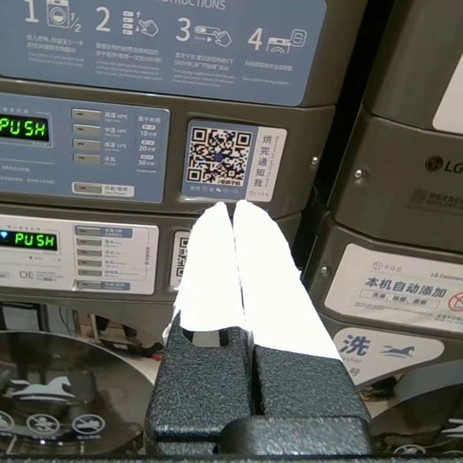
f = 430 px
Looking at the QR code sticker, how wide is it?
3.9 inches.

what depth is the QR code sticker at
17.2 inches.

